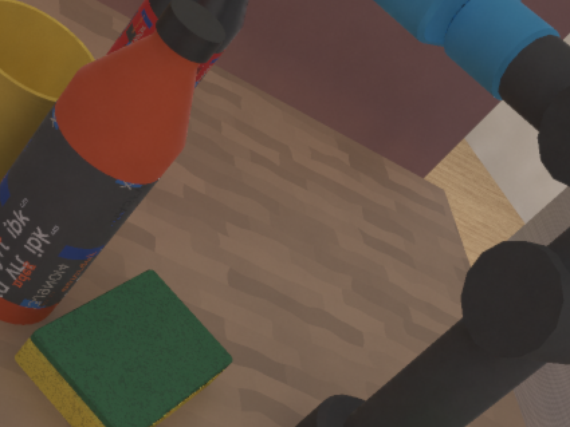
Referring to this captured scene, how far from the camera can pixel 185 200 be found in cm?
74.6

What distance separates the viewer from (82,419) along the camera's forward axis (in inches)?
20.84

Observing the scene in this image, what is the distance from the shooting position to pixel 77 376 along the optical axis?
528 mm

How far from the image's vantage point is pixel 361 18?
3.172ft

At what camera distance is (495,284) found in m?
0.547

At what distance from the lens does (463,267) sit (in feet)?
3.119

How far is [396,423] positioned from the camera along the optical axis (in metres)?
0.591

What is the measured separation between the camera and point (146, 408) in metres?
0.544

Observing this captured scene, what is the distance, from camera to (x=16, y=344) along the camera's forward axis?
0.551 metres
